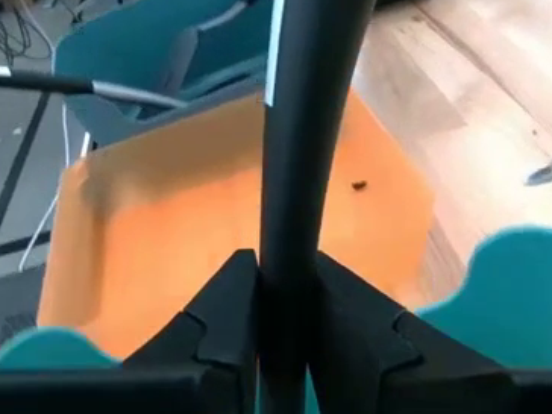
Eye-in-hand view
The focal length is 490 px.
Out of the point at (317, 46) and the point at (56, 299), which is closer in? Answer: The point at (317, 46).
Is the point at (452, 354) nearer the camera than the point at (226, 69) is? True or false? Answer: True.
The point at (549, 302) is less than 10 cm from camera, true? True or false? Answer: False.
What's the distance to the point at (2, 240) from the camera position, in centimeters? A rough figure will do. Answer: ~189 cm.
